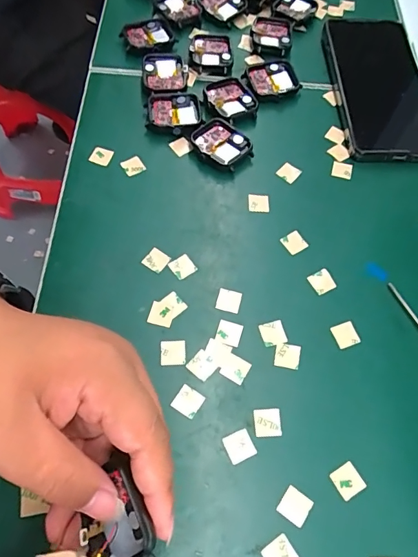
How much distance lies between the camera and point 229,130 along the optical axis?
1.158ft

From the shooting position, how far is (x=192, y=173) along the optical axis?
1.119 ft

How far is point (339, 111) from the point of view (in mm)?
381

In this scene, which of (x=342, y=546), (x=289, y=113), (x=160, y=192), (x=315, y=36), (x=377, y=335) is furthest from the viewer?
(x=315, y=36)

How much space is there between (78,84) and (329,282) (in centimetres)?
56.5

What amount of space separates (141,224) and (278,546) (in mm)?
219

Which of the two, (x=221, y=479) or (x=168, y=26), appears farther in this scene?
(x=168, y=26)

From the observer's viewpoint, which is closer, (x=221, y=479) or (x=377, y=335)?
(x=221, y=479)

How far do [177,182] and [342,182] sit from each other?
0.433 feet

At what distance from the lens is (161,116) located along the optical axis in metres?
0.355

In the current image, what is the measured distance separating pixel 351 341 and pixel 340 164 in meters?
0.150

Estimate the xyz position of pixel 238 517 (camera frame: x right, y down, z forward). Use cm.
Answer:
(1.6, 13.0, 23.3)

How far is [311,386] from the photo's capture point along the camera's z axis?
0.882ft

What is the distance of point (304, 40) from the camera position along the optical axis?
41.5cm

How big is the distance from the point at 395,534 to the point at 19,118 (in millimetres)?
1373

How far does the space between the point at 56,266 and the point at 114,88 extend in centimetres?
18.1

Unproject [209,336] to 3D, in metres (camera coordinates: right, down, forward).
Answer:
(0.000, 0.038, 0.281)

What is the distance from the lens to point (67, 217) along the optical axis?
0.314 metres

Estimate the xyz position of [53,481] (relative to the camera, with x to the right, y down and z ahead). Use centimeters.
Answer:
(-6.4, 8.4, 17.8)

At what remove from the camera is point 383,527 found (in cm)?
23.6

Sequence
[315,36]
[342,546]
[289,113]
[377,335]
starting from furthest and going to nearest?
[315,36] → [289,113] → [377,335] → [342,546]

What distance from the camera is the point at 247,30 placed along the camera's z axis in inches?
16.46
